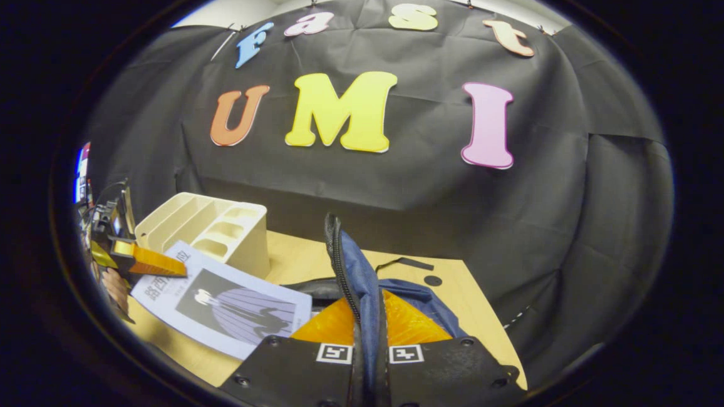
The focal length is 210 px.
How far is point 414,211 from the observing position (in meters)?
0.598

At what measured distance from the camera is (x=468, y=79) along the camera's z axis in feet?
1.569

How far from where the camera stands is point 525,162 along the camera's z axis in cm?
47.1

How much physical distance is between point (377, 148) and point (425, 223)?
29.6 centimetres

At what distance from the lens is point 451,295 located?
449mm

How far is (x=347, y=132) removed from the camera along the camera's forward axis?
0.609m

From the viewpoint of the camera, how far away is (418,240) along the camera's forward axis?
63.5 centimetres

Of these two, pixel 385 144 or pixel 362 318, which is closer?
pixel 362 318

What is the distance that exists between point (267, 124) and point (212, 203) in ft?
1.313

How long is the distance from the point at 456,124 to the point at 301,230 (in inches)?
25.06

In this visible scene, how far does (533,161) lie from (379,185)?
0.506 m

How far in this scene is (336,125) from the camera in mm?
614

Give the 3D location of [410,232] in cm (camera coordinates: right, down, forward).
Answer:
(15.3, 10.2, 62.8)

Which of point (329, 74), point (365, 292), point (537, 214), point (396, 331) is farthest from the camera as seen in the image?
point (329, 74)

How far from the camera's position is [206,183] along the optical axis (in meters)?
0.766

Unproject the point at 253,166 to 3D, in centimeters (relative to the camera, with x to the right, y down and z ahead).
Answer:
(-41.0, -16.8, 69.7)

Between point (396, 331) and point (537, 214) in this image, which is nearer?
point (396, 331)

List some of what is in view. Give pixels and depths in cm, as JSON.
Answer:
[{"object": "bookshelf", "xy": [209, 226], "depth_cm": 35.3}, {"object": "table", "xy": [460, 305], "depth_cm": 40.5}]
